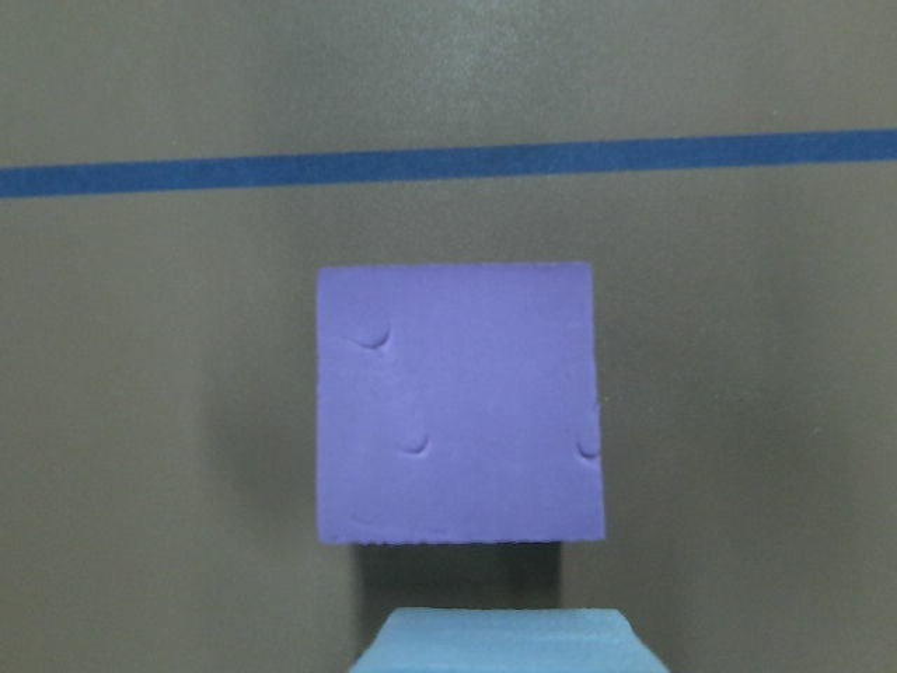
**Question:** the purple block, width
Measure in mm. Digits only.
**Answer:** 61

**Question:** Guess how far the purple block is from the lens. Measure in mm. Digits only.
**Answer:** 141

